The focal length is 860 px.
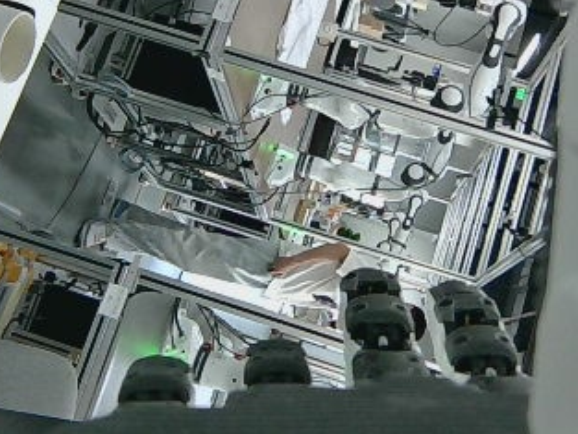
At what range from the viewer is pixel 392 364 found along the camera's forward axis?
0.209m

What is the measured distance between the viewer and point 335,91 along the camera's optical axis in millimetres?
2316

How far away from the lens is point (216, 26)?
7.547 ft

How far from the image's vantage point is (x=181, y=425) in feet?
0.390

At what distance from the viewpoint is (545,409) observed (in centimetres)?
9.9

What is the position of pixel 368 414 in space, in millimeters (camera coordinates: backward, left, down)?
(-124, -11, 28)

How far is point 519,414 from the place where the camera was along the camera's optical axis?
0.122 meters

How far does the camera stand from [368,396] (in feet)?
0.429

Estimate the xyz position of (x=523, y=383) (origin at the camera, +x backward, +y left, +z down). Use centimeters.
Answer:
(-18.4, -5.0, 3.5)

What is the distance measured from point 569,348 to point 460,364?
0.109 m

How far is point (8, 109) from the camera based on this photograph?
1.198m

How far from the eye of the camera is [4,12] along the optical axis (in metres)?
0.950

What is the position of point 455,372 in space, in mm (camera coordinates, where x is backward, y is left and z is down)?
(-201, -38, 36)
